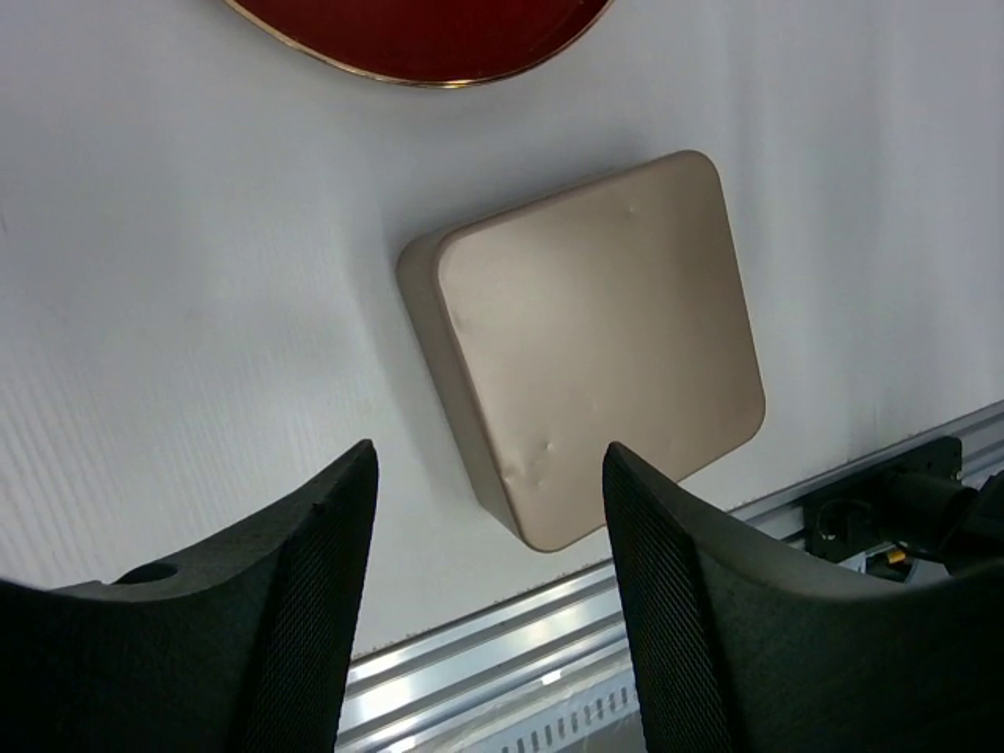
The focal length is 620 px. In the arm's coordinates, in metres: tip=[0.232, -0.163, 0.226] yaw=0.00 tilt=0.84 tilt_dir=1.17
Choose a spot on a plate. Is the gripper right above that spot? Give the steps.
Plate: at (424, 43)
Where the gripper would land: (339, 371)
Gap right in the picture ~ 0.047 m
Gap up in the picture ~ 0.179 m
Picture right, in the arm's axes = (cos(yaw), sin(yaw)) = (cos(0.00), sin(0.00)) = (1.000, 0.000)
Picture up, in the arm's axes = (-sin(yaw), cos(yaw)) = (0.000, 1.000)
Move = gap right * picture right + gap up * picture up = 0.047 * (1.000, 0.000) + 0.179 * (0.000, 1.000) = (0.047, 0.179) m
Goal = tip + move = (0.232, -0.163) + (0.047, 0.179) = (0.279, 0.016) m
Distance to move = sqrt(0.047**2 + 0.179**2) = 0.185 m
Lined up (within 0.02 m)? 0.185 >= 0.02, so no
